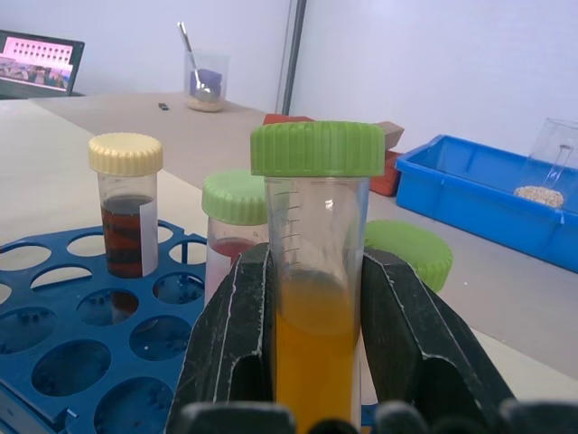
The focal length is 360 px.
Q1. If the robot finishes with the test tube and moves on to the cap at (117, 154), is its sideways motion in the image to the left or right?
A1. left

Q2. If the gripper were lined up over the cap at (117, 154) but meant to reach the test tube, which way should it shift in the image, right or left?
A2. right

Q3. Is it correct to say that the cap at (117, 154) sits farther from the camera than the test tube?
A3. yes

